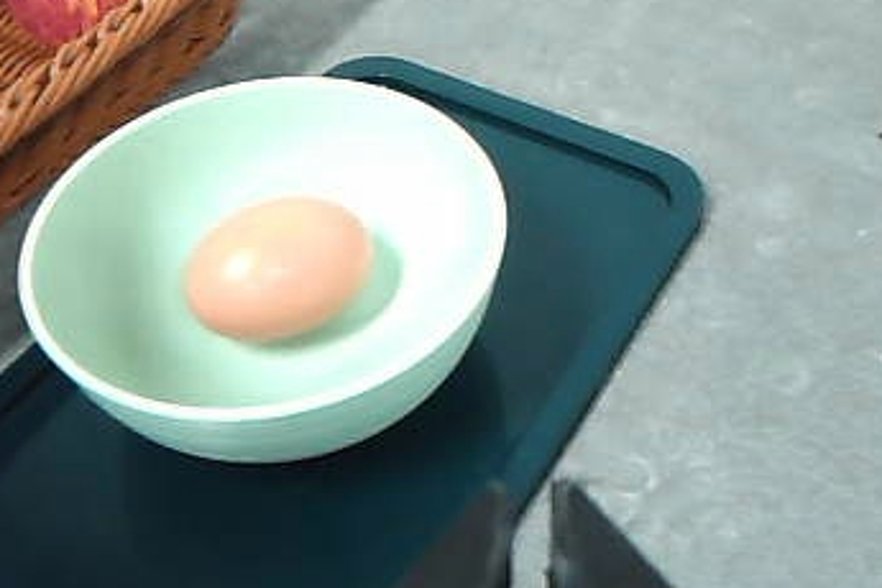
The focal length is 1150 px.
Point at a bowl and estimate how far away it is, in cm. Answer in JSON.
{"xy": [111, 236], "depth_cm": 34.9}
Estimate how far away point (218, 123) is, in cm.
36.7
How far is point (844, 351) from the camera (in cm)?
37.4
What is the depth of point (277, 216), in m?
0.362
